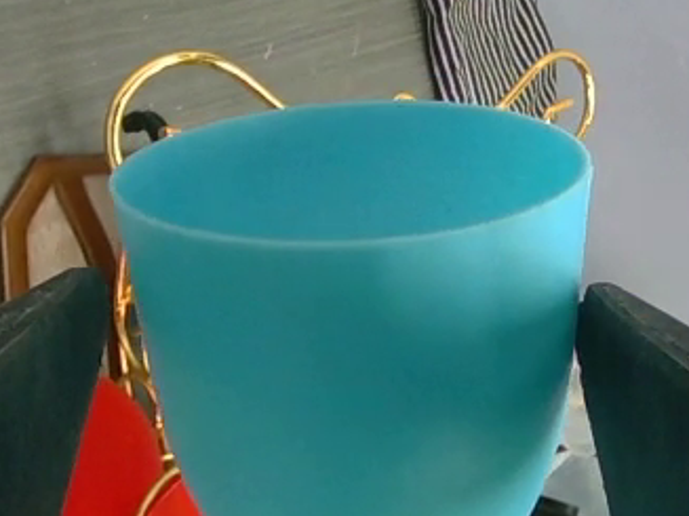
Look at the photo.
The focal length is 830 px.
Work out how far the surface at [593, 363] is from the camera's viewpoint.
Seen from the camera, the surface at [593, 363] lies at a depth of 133 mm.

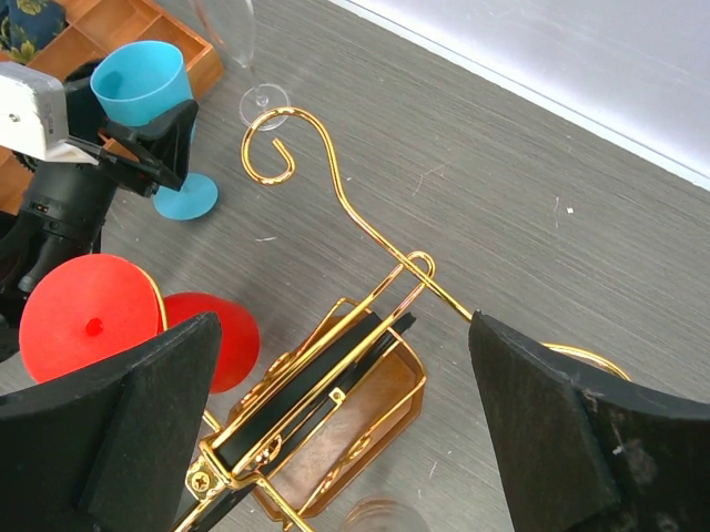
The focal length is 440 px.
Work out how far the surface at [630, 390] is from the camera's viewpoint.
Seen from the camera, the surface at [630, 390] lies at a depth of 83 mm.

